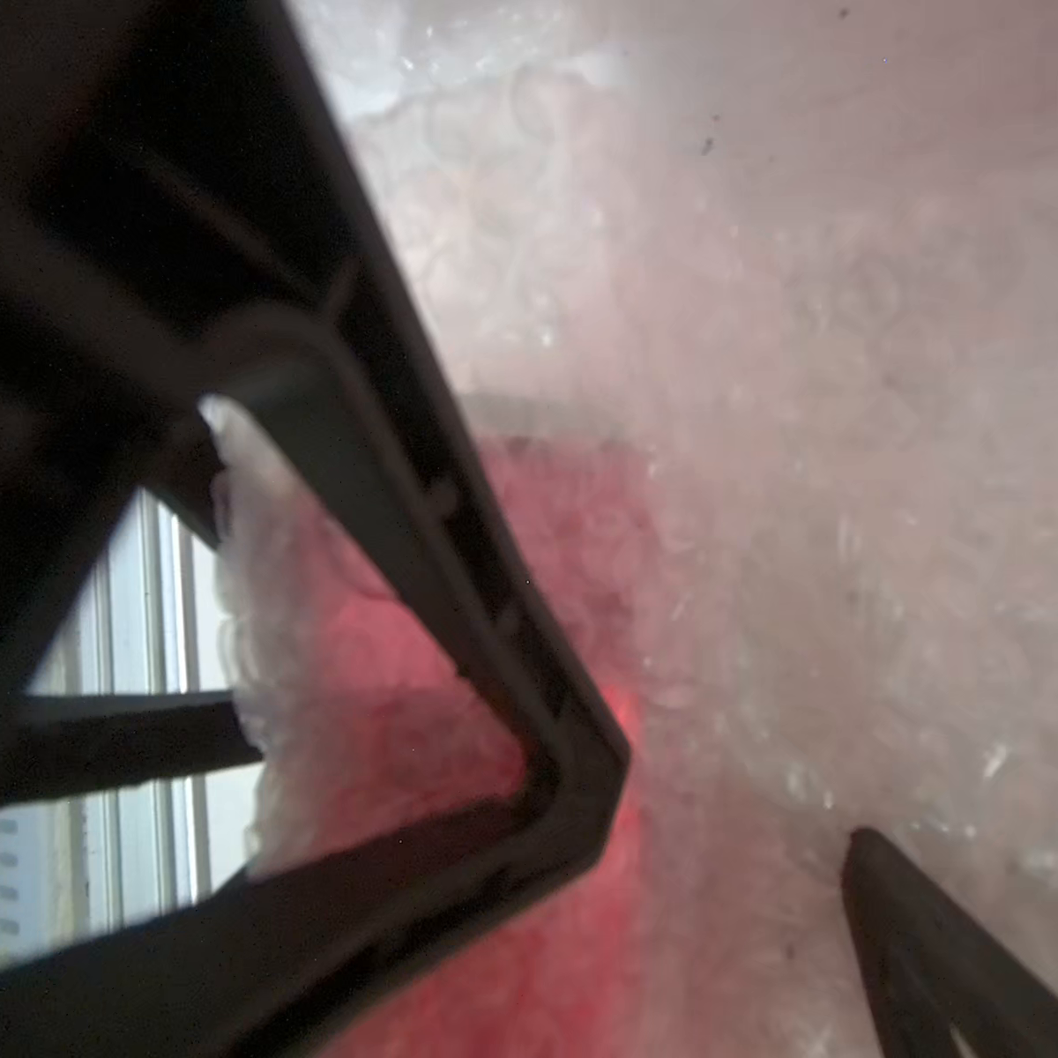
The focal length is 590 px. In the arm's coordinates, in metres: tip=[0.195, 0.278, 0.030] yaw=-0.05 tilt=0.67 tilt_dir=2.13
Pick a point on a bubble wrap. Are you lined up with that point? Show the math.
Bubble wrap: at (956, 548)
Spot straight below the gripper: (641, 813)
Error right in the image ≈ 0.055 m
Error up in the image ≈ 0.049 m
Image right, in the arm's axes = (cos(yaw), sin(yaw)) = (cos(-0.05), sin(-0.05)) = (0.999, -0.050)
Image up, in the arm's axes = (-sin(yaw), cos(yaw)) = (0.050, 0.999)
Move = error right · image right + error up · image up = 0.055 · (0.999, -0.050) + 0.049 · (0.050, 0.999) = (0.057, 0.046) m
Target = tip + move = (0.195, 0.278) + (0.057, 0.046) = (0.252, 0.324) m
Length of the move = √(0.057² + 0.046²) = 0.073 m
Lined up (within 0.02 m)? 0.073 ≥ 0.02, so no
